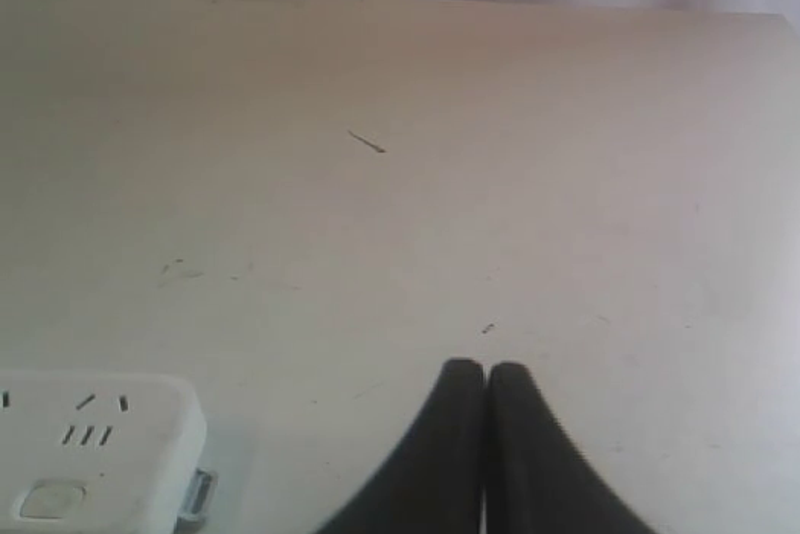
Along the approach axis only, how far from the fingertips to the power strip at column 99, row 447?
Still 4.0 in.
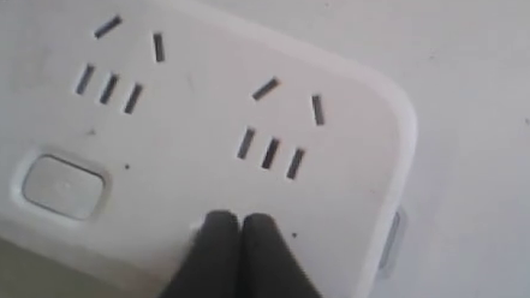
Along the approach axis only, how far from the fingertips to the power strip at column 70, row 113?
Still 0.5 in.
